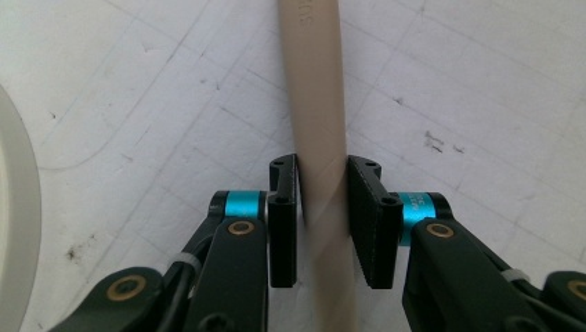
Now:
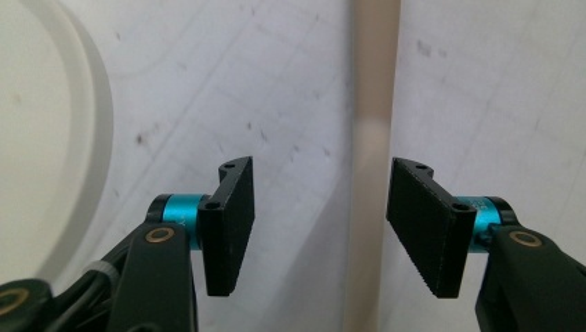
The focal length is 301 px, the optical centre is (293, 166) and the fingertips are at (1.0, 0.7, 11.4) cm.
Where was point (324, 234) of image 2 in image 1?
out of view
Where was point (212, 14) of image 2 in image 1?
[166, 89]
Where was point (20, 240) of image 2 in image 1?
out of view
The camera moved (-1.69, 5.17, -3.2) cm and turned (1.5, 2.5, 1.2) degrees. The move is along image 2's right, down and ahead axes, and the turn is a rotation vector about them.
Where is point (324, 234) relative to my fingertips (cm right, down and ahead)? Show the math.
In image 1: out of view, so can't triangulate
Depth by eye ~ 13.3 cm
Right of the camera = (x - centre x) * depth / focal length = (324 - 293) * 13.3 / 301 = 1.4 cm
Down from the camera = (y - centre y) * depth / focal length = (234 - 166) * 13.3 / 301 = 3.0 cm
From the fingertips = (right, down, depth) - fingertips = (1.4, 3.0, 13.3) - (1.0, 0.7, 11.4) = (0.4, 2.3, 1.9) cm
Is that point where the fingertips would close? no
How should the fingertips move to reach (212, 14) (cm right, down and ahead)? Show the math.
In image 1: (166, 89)
Lens distortion: small
With the camera's turn undone = (166, 89) rotated by (-1.5, -2.5, -1.2) degrees = (150, 99)
Shift in y = 99 - 14 = 85 px
Pixels from centre = 99 - 166 = -67 px
Depth = (focal length * move down - pixels from centre * move ahead) / shift = (301 * 5.17 - (-67) * (-3.2)) / 85 = (1556.17 - 214.4) / 85 = 1341.77 / 85 = 15.8 cm
Right of the camera = (x - centre x) * depth / focal length = (212 - 293) * 15.8 / 301 = -4.3 cm
Down from the camera = (y - centre y) * depth / focal length = (14 - 166) * 15.8 / 301 = -8.0 cm
From the fingertips = (right, down, depth) - fingertips = (-4.3, -8.0, 15.8) - (1.0, 0.7, 11.4) = (-5.3, -8.7, 4.4) cm
Is that point where the fingertips would close? no
